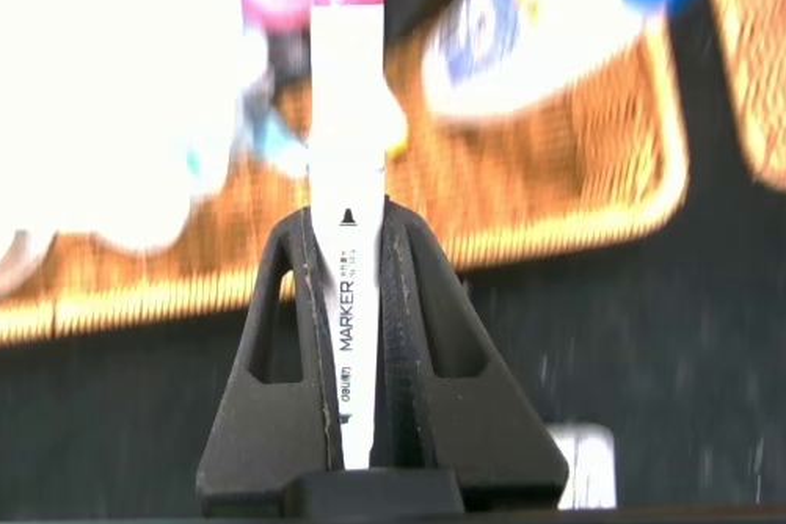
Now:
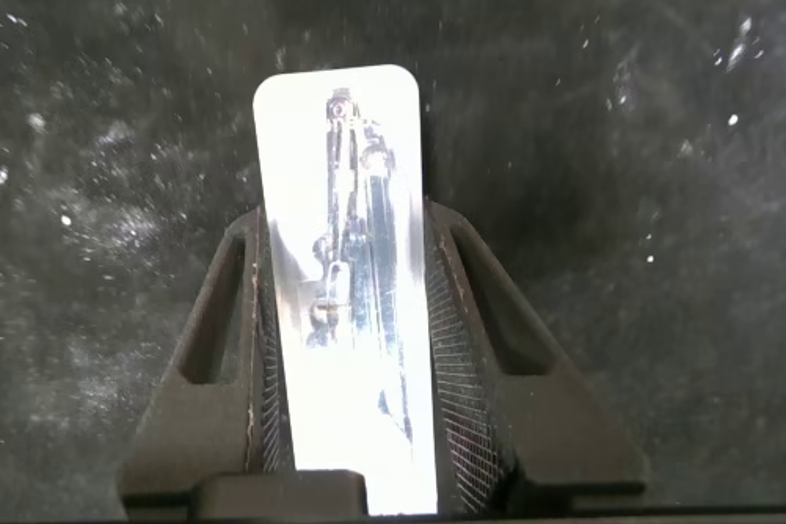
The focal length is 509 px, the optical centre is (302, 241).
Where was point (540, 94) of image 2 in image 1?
[670, 462]
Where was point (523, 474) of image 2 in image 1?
on the gripper
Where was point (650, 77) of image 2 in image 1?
[722, 466]
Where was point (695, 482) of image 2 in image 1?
out of view
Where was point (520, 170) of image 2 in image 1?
[657, 495]
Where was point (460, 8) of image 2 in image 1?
[637, 416]
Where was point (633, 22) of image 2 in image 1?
[714, 439]
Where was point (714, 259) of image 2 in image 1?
out of view
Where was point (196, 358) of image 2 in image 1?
on the gripper
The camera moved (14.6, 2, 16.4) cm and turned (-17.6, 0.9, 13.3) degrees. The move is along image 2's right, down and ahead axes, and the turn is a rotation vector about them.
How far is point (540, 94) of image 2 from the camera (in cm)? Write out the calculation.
Match in image 1: (670, 462)
Lens distortion: small
With the camera's turn undone = (670, 462) rotated by (17.6, -0.9, -13.3) degrees = (659, 212)
Shift in x = 659 − 540 = 119 px
Pixels from centre = 659 − 302 = 357 px
Depth = (focal length × move right − pixels from centre × move ahead) ÷ shift = (509 × 14.6 − 357 × 16.4) ÷ 119 = (7431.4 − 5854.8) ÷ 119 = 1576.6 ÷ 119 = 13.2 cm
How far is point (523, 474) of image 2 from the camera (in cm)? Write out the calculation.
Match in image 1: it moves with the camera, so can't triangulate
Depth by eye ≈ 6.4 cm
